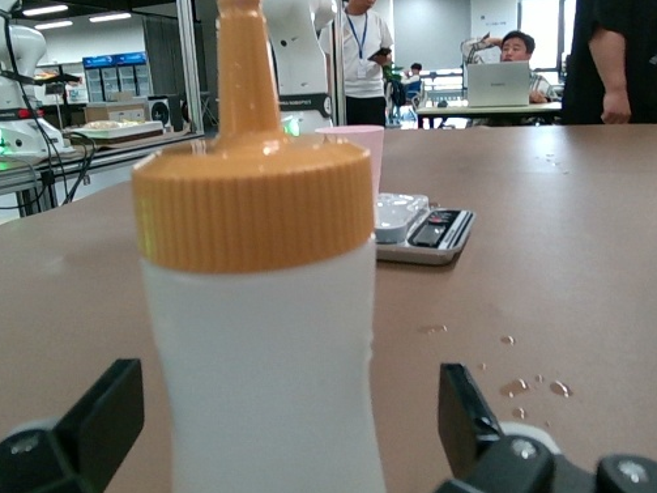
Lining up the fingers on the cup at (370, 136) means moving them two inches to the right and three inches up.
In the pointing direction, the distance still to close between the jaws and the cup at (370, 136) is fifteen inches.
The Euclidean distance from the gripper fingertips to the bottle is four inches.
